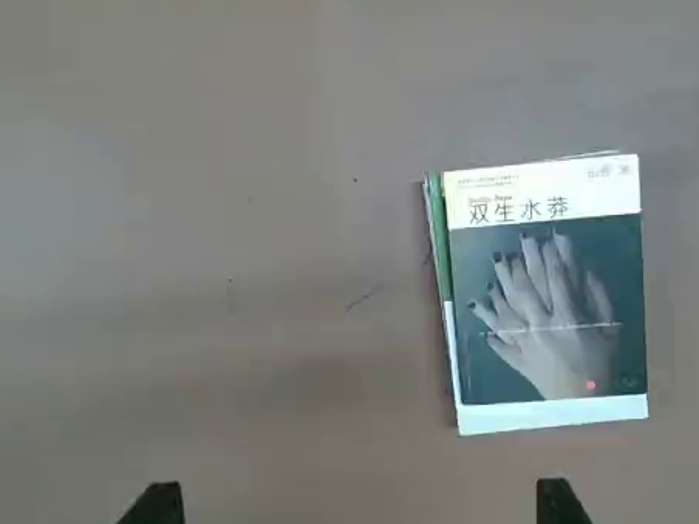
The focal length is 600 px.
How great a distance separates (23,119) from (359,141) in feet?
1.070

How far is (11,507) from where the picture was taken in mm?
640

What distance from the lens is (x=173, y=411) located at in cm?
61.2

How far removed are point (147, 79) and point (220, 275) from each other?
0.199 meters

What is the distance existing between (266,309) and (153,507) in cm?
46.4

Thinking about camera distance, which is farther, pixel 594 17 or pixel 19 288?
pixel 19 288

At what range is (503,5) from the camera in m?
0.546

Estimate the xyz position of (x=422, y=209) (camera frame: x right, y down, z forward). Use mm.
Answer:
(71, -50, 571)

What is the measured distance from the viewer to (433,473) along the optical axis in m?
0.588

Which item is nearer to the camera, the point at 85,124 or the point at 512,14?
the point at 512,14

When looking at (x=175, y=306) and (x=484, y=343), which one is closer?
(x=484, y=343)

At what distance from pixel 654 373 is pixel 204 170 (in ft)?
1.569

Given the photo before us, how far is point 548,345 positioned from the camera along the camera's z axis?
517 millimetres

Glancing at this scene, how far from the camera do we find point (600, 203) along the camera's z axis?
1.617 feet

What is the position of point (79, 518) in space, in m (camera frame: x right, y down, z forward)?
(-0.277, 0.265, 0.633)

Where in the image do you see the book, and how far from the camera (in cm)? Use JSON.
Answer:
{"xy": [560, 311], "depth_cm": 51.2}

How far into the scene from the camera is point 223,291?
59.7 cm

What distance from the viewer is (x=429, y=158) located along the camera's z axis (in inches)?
22.29
